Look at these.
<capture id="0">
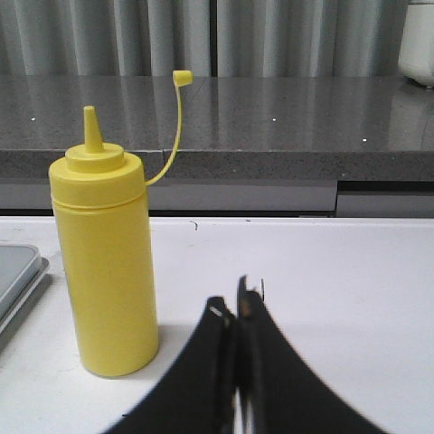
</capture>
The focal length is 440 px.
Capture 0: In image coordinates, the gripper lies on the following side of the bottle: right.
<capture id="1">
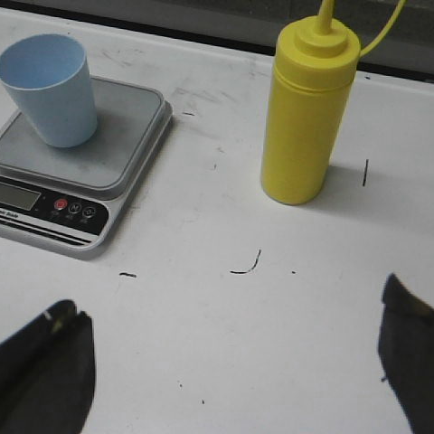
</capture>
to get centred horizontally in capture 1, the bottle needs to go left.
